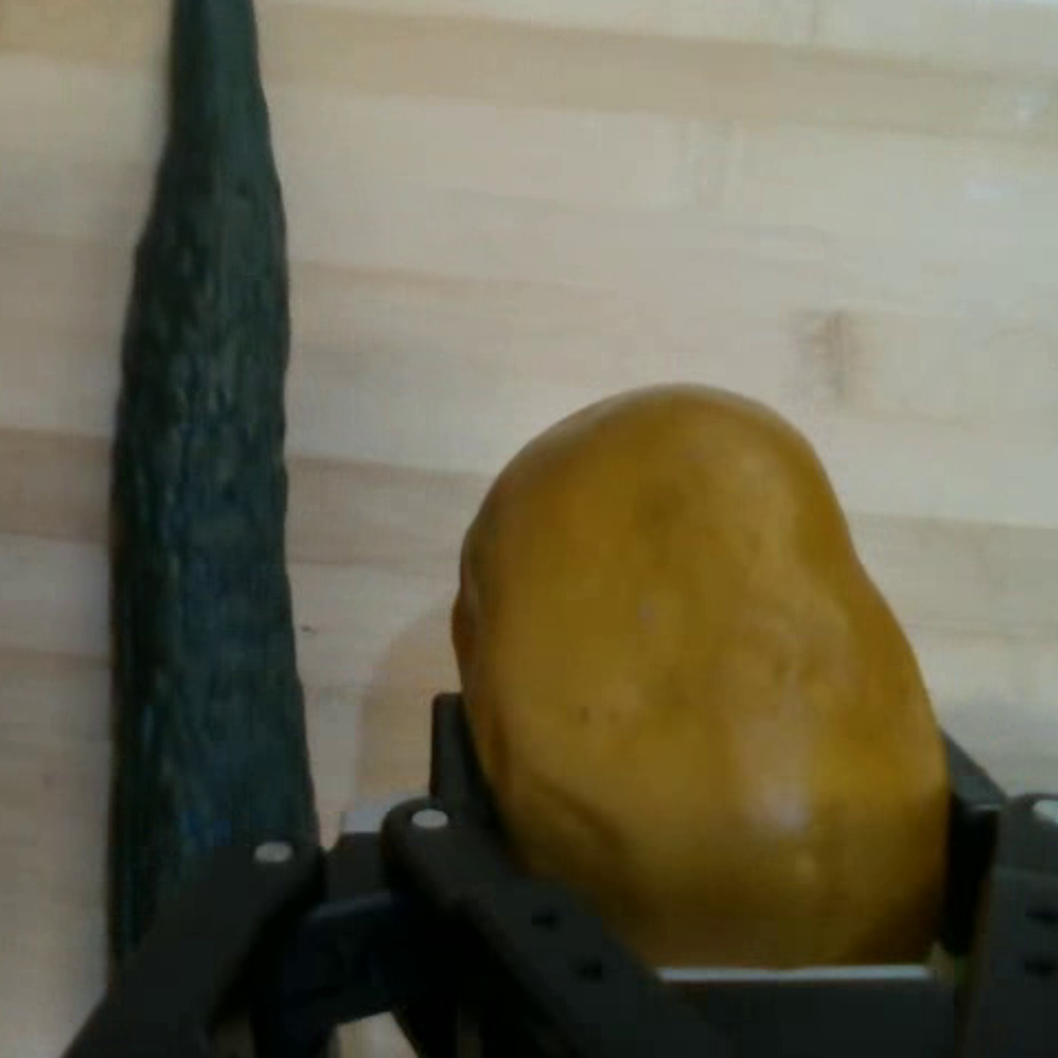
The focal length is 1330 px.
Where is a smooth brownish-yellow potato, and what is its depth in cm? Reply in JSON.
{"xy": [702, 717], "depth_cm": 13.7}
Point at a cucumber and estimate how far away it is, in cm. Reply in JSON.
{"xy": [212, 772], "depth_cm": 22.9}
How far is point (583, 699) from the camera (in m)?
0.141
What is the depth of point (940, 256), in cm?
30.4
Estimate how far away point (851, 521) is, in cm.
28.1
